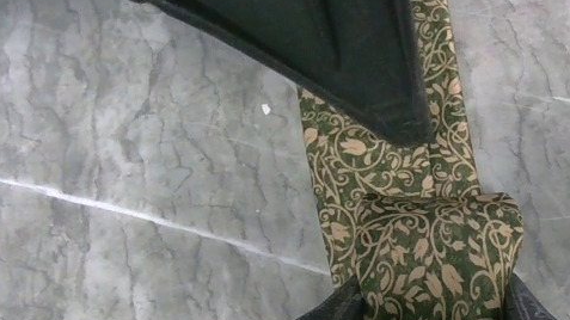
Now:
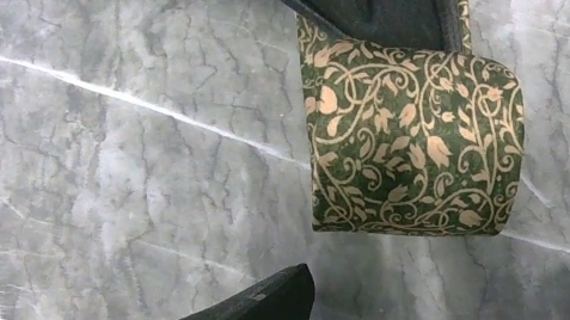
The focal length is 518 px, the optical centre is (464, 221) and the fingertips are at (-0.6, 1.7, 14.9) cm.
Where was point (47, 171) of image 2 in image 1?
[36, 286]
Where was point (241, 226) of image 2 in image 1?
out of view
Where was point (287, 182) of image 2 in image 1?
[268, 277]
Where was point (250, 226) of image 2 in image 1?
out of view
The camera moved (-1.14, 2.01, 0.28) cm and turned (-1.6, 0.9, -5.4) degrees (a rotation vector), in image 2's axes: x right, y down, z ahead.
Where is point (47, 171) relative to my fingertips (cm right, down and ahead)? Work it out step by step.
Match in image 1: (36, 286)
Lens distortion: small
Without the rotation = (36, 286) rotated by (1.6, -0.9, 5.4) degrees = (19, 231)
Shift in y = 231 - 171 = 60 px
Pixels from centre = 231 - 221 = 10 px
Depth = (focal length * move down - pixels from centre * move ahead) / shift = (518 * 2.01 - 10 * 0.28) / 60 = (1041.18 - 2.8) / 60 = 1038.38 / 60 = 17.3 cm
Right of the camera ~ -14.2 cm
Down from the camera ~ -1.7 cm
Offset = (right, down, depth) - fingertips = (-14.2, -1.7, 17.3) - (-0.6, 1.7, 14.9) = (-13.6, -3.4, 2.4) cm
Is that point where the fingertips would close? no
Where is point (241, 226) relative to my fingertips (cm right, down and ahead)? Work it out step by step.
Match in image 1: out of view, so can't triangulate
Depth ~ 16.4 cm
Right of the camera = (x - centre x) * depth / focal length = (241 - 464) * 16.4 / 518 = -7.1 cm
Down from the camera = (y - centre y) * depth / focal length = (226 - 221) * 16.4 / 518 = 0.2 cm
Offset = (right, down, depth) - fingertips = (-7.1, 0.2, 16.4) - (-0.6, 1.7, 14.9) = (-6.5, -1.5, 1.5) cm
Is that point where the fingertips would close? no
